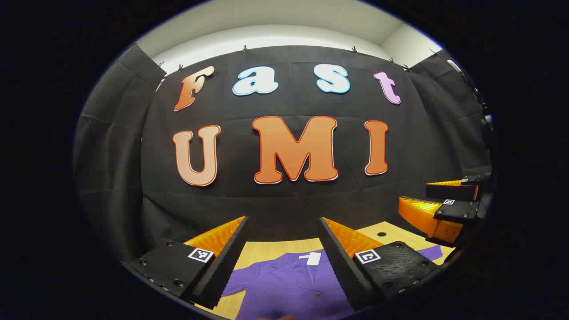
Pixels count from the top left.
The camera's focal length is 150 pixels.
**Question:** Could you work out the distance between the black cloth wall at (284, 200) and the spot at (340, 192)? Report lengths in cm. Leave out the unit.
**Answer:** 27.0

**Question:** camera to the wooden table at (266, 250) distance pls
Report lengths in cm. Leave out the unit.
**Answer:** 61.1

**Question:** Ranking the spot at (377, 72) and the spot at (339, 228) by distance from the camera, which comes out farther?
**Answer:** spot at (377, 72)

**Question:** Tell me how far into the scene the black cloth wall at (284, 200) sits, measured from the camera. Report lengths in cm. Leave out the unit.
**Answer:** 64.5

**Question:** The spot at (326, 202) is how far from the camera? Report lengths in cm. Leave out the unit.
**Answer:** 64.8

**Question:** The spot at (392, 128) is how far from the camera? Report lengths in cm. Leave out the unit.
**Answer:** 60.6

